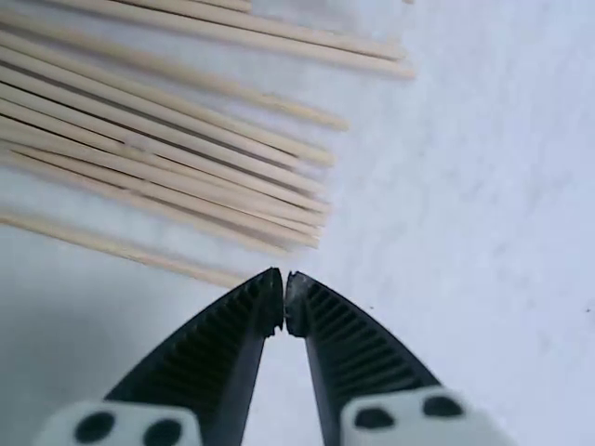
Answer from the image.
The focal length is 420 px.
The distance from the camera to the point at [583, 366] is 9.1in.
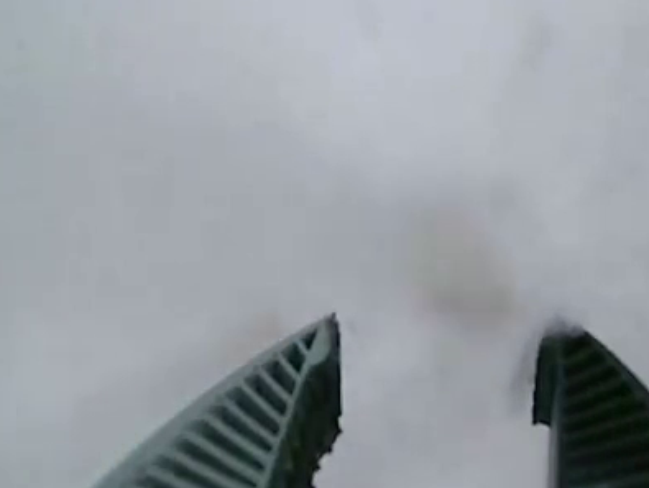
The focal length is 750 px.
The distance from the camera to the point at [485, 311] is 5.1in.
